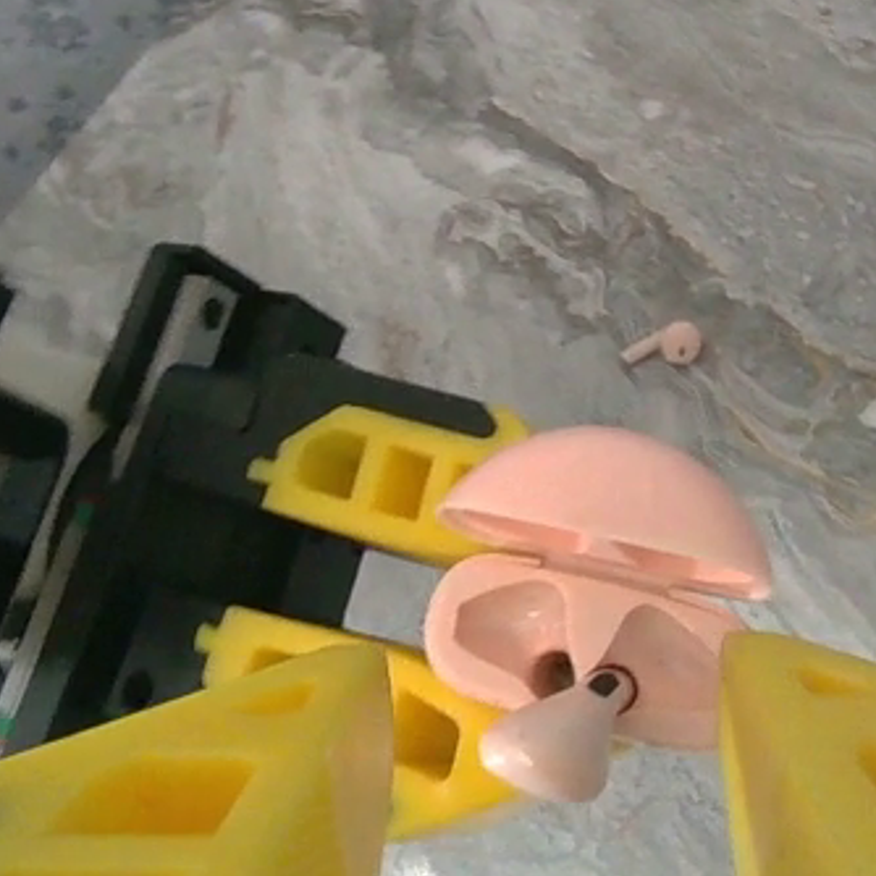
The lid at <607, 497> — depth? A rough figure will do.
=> approximately 13 cm
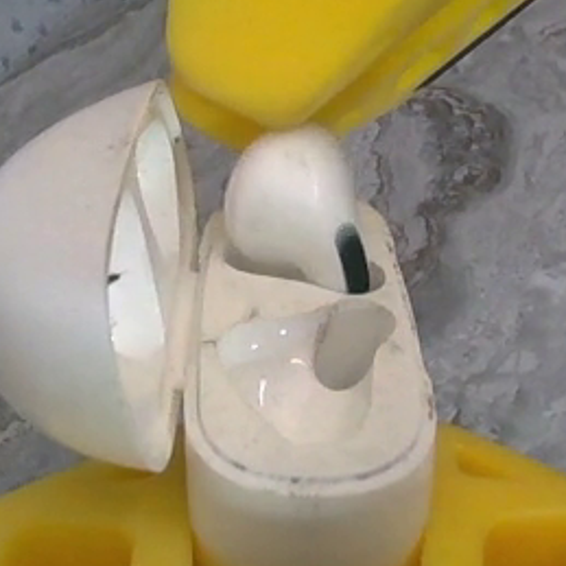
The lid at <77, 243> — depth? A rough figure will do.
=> approximately 6 cm
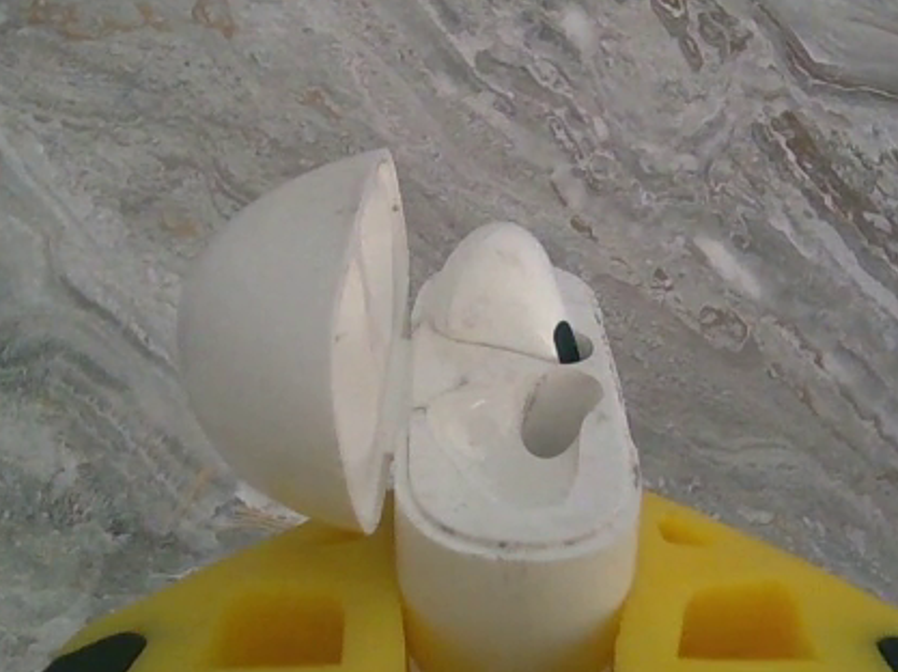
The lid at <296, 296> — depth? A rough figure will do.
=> approximately 6 cm
